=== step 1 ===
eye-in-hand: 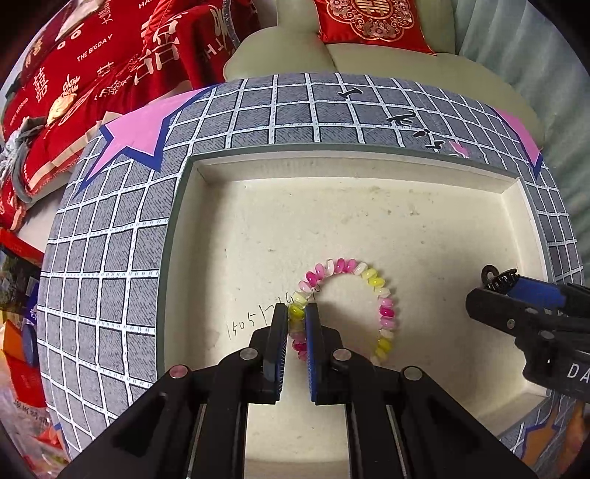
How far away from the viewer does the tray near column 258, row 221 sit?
15.1 cm
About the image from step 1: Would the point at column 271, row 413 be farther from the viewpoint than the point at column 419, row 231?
no
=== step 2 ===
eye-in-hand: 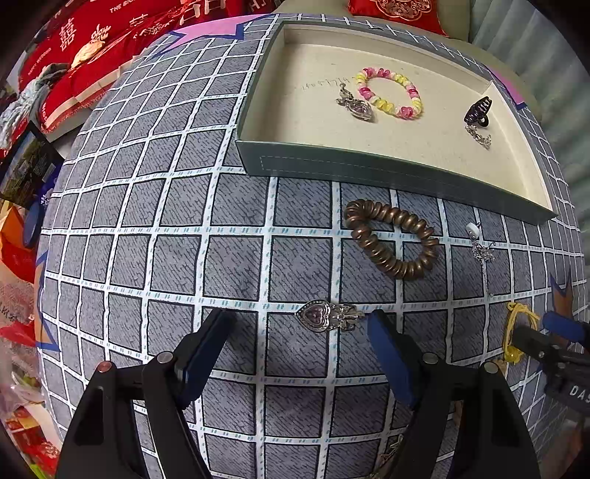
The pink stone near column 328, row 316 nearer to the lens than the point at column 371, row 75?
yes
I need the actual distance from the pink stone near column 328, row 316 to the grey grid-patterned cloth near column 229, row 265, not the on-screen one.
6.2 cm
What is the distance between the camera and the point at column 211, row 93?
16.1 cm
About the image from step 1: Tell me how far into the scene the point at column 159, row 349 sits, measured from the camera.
9.8 cm
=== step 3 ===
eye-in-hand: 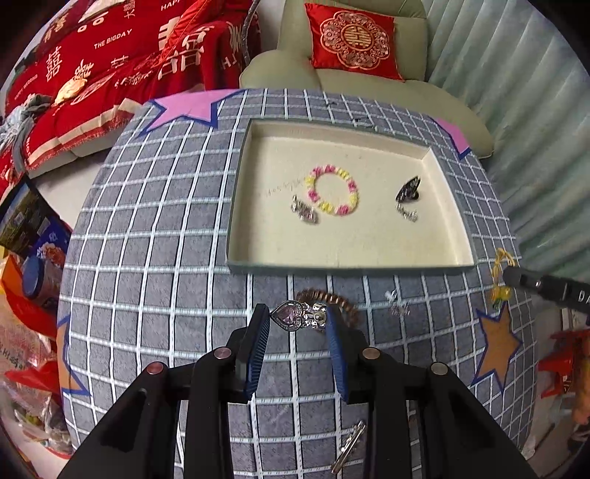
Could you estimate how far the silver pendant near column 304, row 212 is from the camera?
24.8 cm
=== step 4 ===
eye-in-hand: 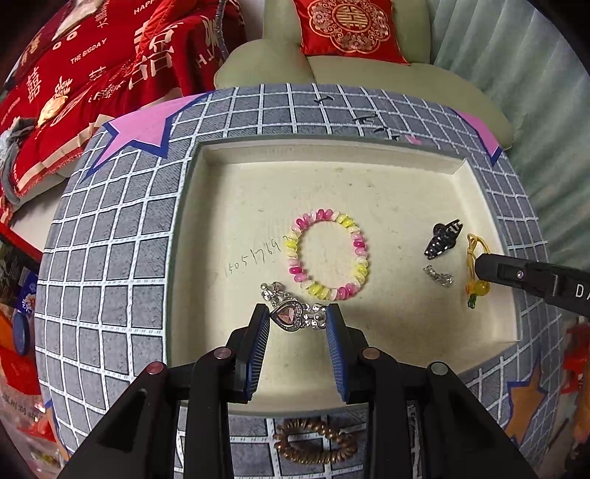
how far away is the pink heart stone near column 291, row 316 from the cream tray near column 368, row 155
17.0 cm
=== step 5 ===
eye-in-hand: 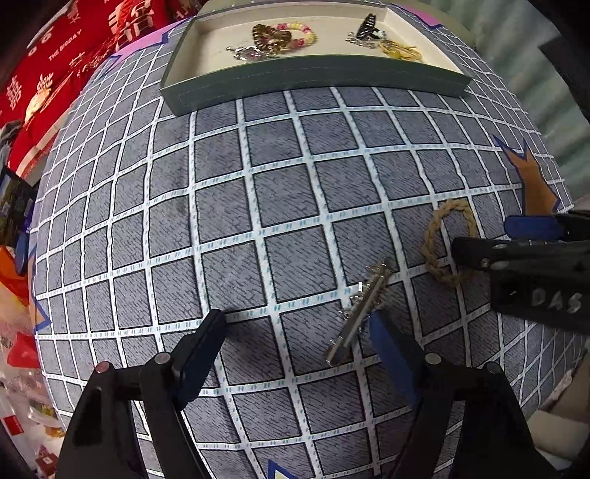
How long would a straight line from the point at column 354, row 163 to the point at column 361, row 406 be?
15.2 cm
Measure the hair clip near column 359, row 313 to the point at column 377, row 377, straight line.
4.2 cm
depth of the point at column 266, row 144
14.1 cm
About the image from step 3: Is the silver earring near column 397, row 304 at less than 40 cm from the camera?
yes
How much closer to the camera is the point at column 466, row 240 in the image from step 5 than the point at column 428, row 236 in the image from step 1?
4.3 cm
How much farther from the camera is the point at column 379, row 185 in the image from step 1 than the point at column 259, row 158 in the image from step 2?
3.9 cm
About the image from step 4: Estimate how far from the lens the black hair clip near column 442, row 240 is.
16.7 cm
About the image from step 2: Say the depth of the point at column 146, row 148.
14.7 cm
